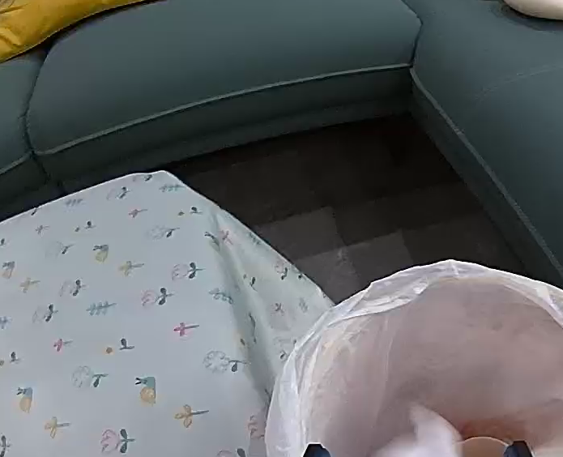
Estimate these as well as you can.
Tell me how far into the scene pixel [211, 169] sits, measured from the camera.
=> 1.137 meters or so.
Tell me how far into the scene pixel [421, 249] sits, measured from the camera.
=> 0.940 meters or so.
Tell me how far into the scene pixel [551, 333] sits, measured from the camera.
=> 0.299 meters or so.
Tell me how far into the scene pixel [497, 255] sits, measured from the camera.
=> 0.912 meters or so.
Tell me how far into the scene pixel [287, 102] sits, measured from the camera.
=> 0.852 meters or so.
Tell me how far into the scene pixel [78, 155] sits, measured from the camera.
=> 0.786 meters or so.
